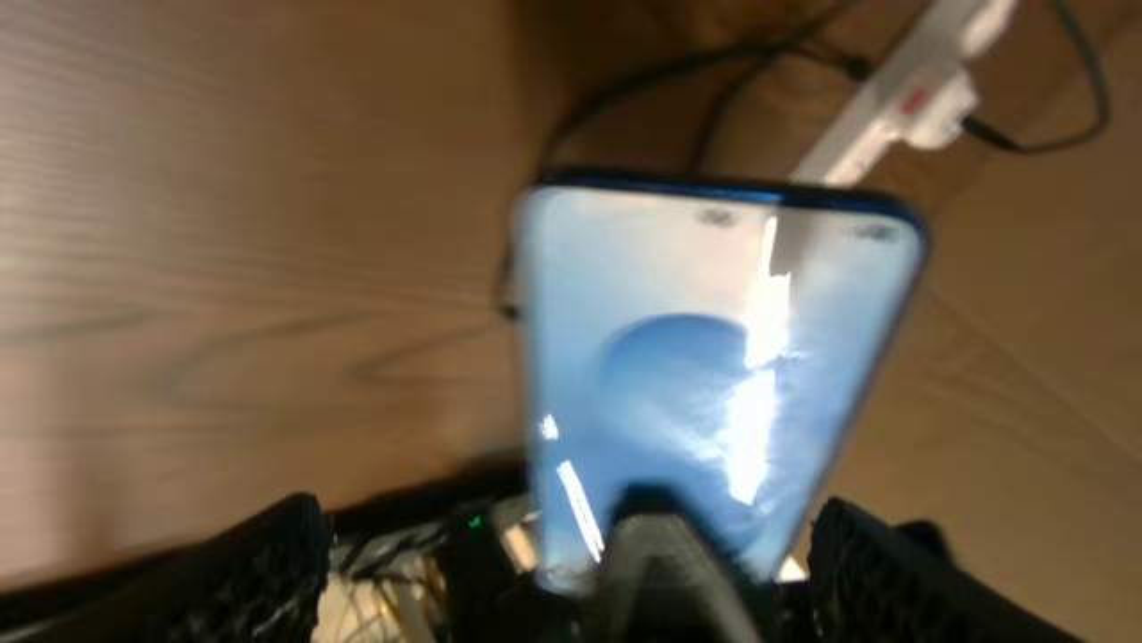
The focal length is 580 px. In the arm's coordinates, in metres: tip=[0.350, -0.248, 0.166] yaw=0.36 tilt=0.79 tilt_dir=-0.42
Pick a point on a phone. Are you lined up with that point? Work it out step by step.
Phone: at (716, 293)
Spot straight below the gripper: (242, 43)
Gap right in the image: about 0.048 m
Gap up in the image: about 0.006 m (measured parallel to the ground, though from here the point appears below the landing spot)
Image right, in the arm's axes = (cos(yaw), sin(yaw)) = (cos(0.36), sin(0.36)) = (0.936, 0.352)
Image up, in the arm's axes = (-sin(yaw), cos(yaw)) = (-0.352, 0.936)
Move = gap right * image right + gap up * image up = 0.048 * (0.936, 0.352) + 0.006 * (-0.352, 0.936) = (0.043, 0.023) m
Target = tip + move = (0.350, -0.248) + (0.043, 0.023) = (0.393, -0.225) m
Distance to move = sqrt(0.043^2 + 0.023^2) = 0.049 m
Lined up (within 0.02 m)? 0.049 >= 0.02, so no
